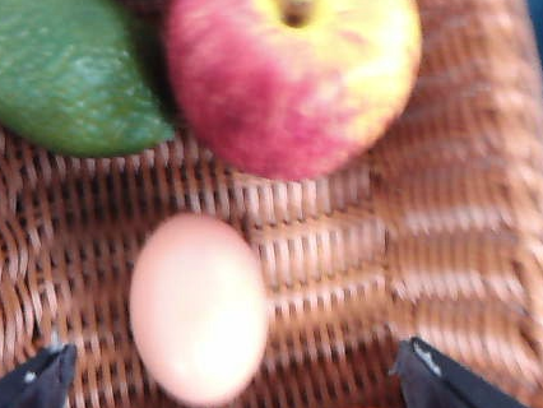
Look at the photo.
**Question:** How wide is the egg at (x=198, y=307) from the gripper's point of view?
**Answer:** 4.2 cm

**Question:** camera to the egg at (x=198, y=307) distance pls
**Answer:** 17.1 cm

